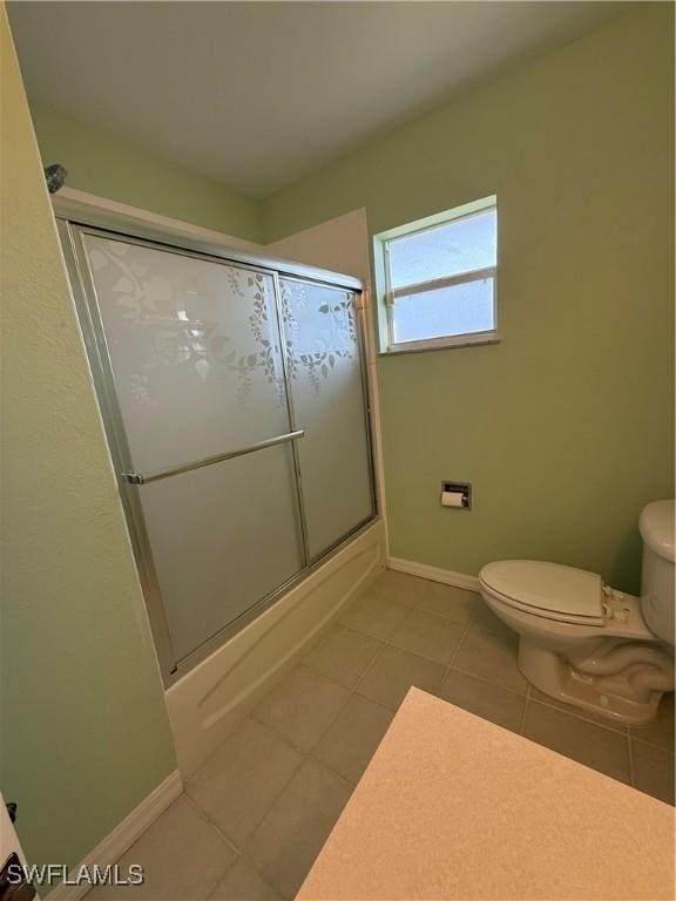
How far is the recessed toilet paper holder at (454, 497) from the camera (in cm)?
190.3
